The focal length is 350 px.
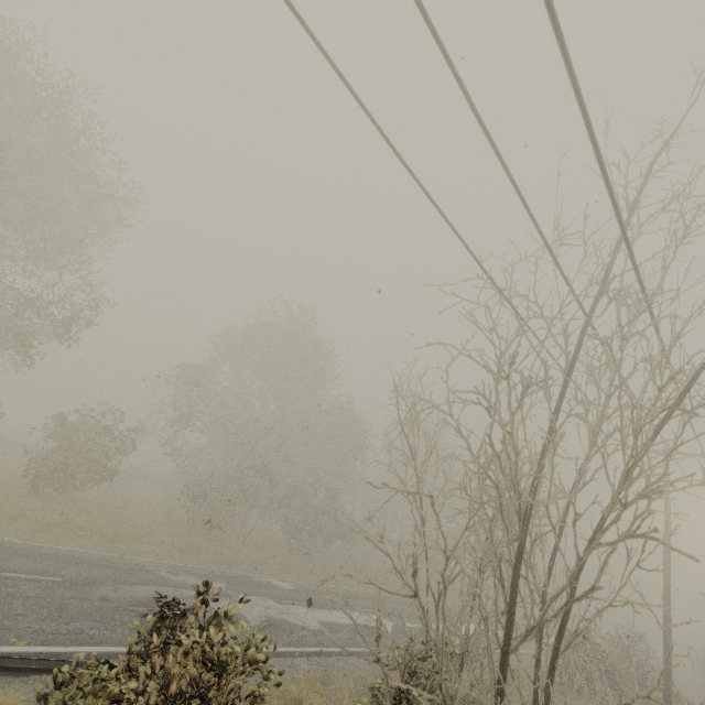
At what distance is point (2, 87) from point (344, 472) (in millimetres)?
31539

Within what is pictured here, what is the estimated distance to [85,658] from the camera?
803 cm

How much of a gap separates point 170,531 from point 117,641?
1308 centimetres

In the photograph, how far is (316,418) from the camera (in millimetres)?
31641

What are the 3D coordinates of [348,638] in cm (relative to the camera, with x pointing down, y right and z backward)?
(1149, -15, -1416)

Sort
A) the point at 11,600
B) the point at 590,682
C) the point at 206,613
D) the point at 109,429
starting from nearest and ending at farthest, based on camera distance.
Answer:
the point at 206,613
the point at 11,600
the point at 590,682
the point at 109,429

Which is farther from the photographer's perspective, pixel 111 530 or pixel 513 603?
pixel 111 530

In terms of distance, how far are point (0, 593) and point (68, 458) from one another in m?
12.9

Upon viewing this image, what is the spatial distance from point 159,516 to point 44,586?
15.4m

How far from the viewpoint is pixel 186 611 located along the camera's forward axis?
5297 mm

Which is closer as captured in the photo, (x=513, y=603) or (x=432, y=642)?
(x=432, y=642)

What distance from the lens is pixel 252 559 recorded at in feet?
69.2

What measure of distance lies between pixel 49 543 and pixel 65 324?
9.17m

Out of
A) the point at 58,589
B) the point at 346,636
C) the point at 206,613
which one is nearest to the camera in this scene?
the point at 206,613

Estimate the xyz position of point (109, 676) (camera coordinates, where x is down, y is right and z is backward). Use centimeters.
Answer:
(411, -308, -447)

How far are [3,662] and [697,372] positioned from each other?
45.1 ft

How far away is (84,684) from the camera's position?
4.56 m

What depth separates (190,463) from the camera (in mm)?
29000

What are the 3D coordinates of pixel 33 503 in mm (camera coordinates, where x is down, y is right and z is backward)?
(7365, -15507, -17141)

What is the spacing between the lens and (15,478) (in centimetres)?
2033

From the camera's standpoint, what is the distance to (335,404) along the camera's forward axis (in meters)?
33.9

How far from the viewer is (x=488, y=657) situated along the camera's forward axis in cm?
662
